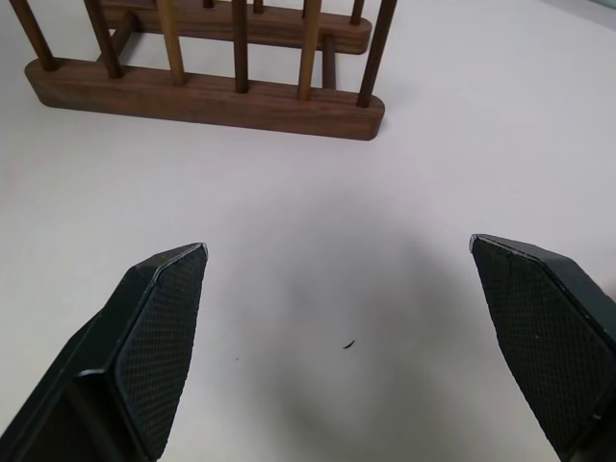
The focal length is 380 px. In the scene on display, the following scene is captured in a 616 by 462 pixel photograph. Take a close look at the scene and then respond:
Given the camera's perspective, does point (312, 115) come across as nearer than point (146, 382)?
No

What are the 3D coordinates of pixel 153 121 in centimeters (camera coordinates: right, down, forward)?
(-8.8, -6.4, 22.2)

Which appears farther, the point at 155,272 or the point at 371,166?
the point at 371,166

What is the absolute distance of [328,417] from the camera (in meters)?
0.13

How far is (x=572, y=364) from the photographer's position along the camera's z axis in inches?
2.56

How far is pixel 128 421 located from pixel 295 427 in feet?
0.27

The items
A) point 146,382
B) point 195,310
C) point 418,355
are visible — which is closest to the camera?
point 146,382

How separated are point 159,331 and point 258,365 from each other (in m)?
0.08

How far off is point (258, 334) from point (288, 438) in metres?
0.04

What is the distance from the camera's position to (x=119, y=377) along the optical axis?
58 mm

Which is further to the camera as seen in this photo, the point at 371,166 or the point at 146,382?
the point at 371,166

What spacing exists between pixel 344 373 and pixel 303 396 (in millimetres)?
17

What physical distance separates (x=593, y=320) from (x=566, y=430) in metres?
0.02

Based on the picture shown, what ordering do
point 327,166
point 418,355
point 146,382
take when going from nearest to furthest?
point 146,382 < point 418,355 < point 327,166

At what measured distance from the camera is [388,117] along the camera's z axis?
0.777 feet

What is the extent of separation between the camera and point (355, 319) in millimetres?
155

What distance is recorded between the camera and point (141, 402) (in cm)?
6.3

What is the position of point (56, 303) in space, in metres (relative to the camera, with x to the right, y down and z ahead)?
(-0.101, 0.030, 0.154)

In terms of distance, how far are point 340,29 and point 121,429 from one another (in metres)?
0.28

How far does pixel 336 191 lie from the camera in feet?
0.65

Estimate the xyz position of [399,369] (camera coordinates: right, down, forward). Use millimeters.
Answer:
(37, 52, 143)

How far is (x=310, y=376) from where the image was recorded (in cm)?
14.1

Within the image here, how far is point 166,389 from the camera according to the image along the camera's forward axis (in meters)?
0.07
